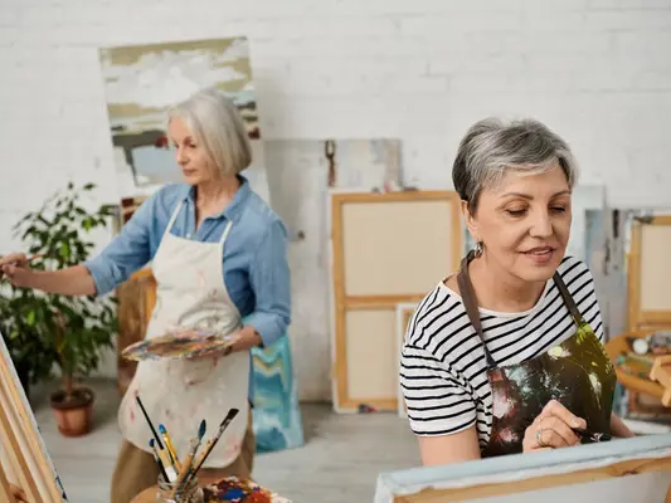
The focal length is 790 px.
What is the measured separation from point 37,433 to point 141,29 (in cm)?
289

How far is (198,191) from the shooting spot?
2.39 meters

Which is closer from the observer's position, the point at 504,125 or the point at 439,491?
the point at 439,491

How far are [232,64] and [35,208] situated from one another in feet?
4.47

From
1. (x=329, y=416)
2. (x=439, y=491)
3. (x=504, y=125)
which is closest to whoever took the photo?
(x=439, y=491)

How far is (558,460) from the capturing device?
2.83 feet

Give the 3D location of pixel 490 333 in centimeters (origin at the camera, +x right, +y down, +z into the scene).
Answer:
(27, 14, 137)

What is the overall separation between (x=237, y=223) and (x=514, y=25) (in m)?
2.05

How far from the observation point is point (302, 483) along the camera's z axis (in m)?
3.31

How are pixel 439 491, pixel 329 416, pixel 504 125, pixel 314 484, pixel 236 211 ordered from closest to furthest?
1. pixel 439 491
2. pixel 504 125
3. pixel 236 211
4. pixel 314 484
5. pixel 329 416

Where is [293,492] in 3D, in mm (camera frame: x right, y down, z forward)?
(-171, 993, 3242)

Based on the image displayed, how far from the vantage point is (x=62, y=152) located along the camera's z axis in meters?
4.05

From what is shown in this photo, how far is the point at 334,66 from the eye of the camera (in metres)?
3.80

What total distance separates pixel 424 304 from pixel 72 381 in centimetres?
306

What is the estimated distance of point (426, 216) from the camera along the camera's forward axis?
3841mm

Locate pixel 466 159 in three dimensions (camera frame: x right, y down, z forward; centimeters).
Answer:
(23, -16, 135)

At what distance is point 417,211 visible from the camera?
3839mm

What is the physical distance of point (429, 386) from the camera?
4.30ft

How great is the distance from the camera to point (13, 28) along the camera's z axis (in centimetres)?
395

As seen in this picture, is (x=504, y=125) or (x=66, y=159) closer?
(x=504, y=125)

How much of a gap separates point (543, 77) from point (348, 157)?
1.01m

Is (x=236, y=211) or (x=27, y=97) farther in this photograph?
(x=27, y=97)

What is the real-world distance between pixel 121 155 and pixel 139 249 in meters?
1.50
